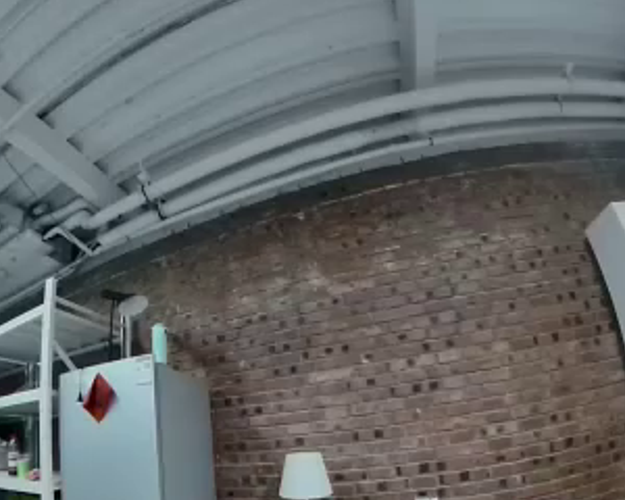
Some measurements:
What distance separates point (32, 271) from the camera, in m? 1.68 metres
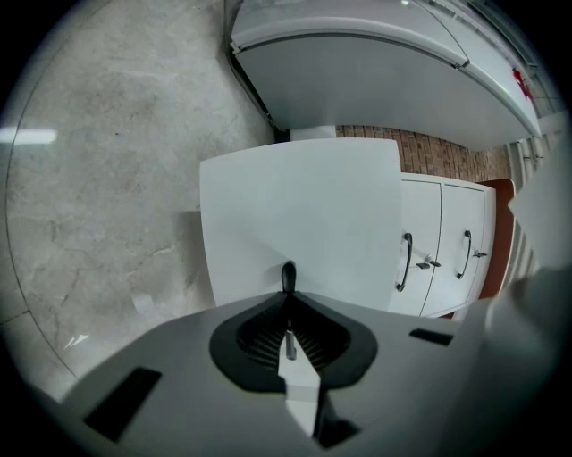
What distance separates point (350, 112) from the camera, in m? 0.45 metres
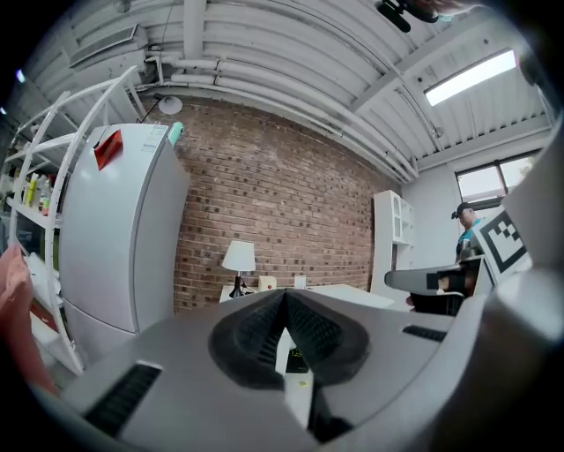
What distance separates point (223, 197) from the camera, in m? 0.97 metres
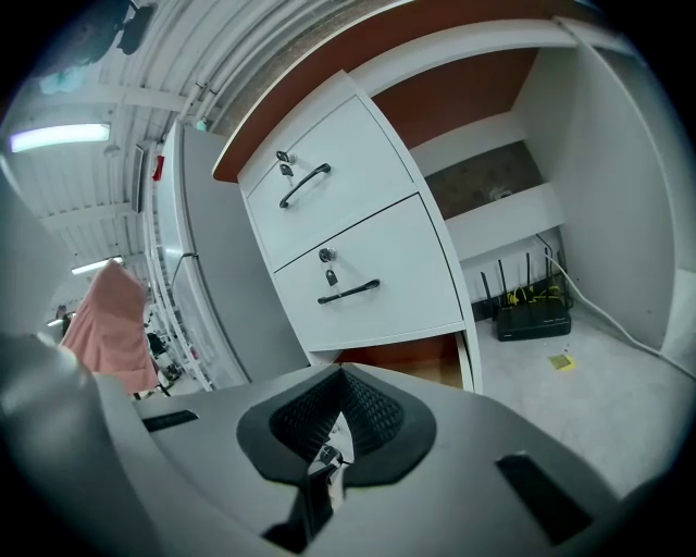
What distance separates point (287, 224) from the camera, in m? 0.27 metres
